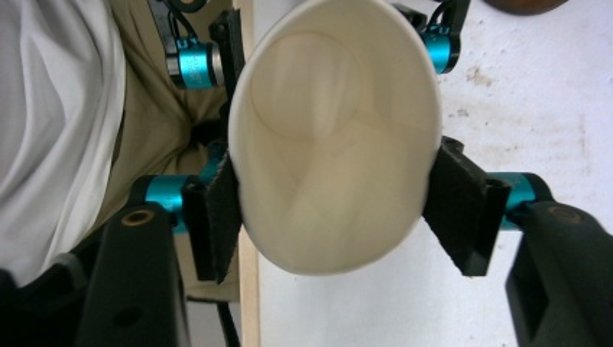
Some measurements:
* **closer one (point [86, 272], the cup @ [333, 145]):** point [86, 272]
* **viewer distance to point [250, 220] (centimeters):** 9.2
* **depth reading for point [39, 158] (centimeters):** 26.4
* **true distance point [86, 272] to the cup @ [333, 145] (centimeters):** 9.9
* **depth to point [417, 135] (centimeters):** 10.0
* **point [39, 158] → point [64, 97] length (centimeters):** 5.5
* **point [250, 220] to point [74, 139] straight line (centimeters):** 27.0
* **point [417, 135] / point [438, 297] distance (centimeters):** 19.7
